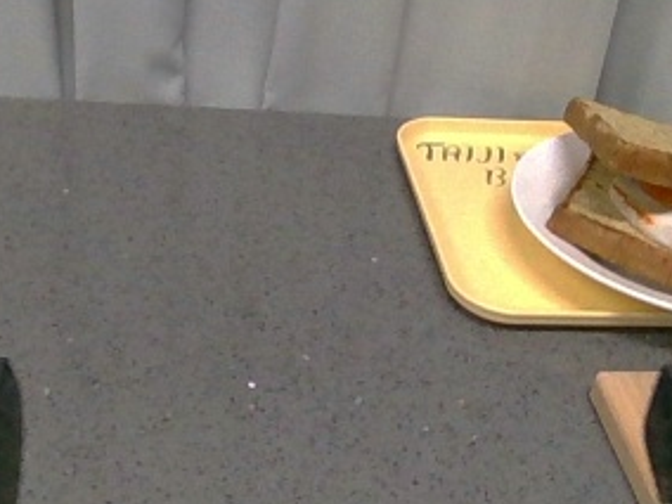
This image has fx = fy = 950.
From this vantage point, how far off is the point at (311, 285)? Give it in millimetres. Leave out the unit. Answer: 555
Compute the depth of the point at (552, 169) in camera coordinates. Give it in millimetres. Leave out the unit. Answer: 625
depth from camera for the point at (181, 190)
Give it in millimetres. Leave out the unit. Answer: 626
